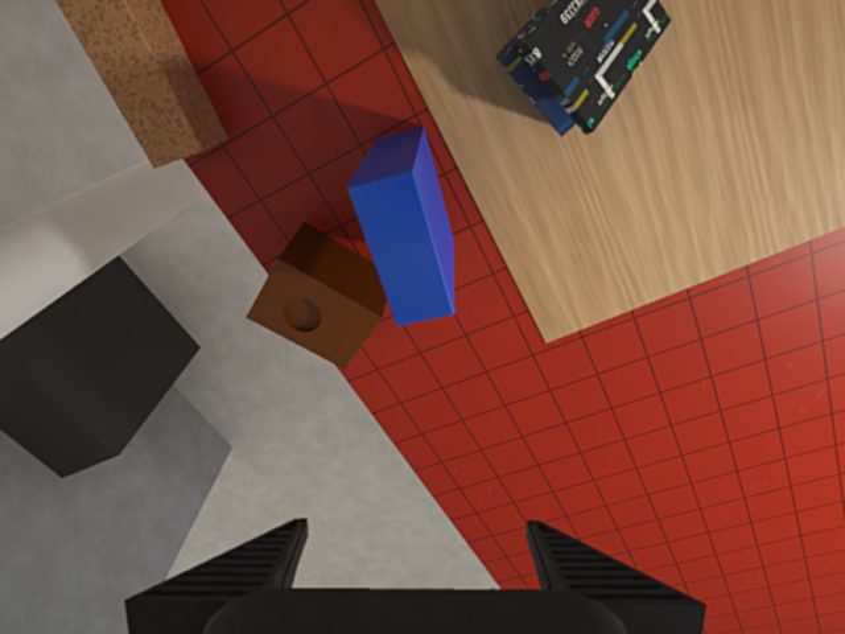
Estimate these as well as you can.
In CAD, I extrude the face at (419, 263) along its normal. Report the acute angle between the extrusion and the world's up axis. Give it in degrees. 0
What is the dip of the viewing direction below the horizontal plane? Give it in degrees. 58
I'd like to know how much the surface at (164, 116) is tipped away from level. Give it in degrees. 0
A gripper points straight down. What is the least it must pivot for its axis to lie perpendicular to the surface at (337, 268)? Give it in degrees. 90
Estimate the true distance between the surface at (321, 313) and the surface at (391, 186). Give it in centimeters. 12
